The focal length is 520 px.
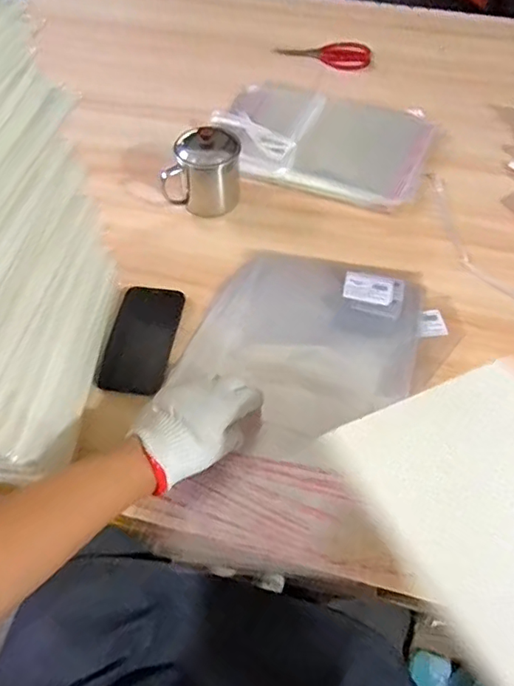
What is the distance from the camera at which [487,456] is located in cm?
41.4

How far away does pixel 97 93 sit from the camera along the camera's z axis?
0.90 metres

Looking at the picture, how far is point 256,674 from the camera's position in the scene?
53.1 cm

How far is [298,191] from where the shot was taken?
2.558ft

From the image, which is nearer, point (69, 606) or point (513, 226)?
point (69, 606)

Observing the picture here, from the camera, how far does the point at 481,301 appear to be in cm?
67.3

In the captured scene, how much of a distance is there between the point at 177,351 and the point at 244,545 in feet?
0.77

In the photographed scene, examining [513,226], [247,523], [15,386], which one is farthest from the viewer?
[513,226]

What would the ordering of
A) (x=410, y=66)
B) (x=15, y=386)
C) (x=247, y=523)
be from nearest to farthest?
(x=15, y=386) < (x=247, y=523) < (x=410, y=66)

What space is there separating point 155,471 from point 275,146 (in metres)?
0.57

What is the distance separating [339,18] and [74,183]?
2.694 feet

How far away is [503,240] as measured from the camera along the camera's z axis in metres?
0.73

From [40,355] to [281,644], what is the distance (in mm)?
377

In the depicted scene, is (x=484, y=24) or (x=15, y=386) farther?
(x=484, y=24)

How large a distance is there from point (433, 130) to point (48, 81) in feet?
2.12

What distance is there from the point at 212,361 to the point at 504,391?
0.32 m

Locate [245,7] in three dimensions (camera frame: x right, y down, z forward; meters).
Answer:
(-0.023, -0.673, 1.052)

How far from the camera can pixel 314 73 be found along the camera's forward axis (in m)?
0.97

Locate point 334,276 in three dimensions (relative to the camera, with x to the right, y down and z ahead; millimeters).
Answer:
(103, -89, 700)

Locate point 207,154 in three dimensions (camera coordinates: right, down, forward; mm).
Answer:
(-67, -258, 718)

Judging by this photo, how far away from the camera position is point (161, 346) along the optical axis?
2.175 feet

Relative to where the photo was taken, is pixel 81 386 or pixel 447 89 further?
pixel 447 89

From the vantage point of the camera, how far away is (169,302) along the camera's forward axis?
0.68 metres
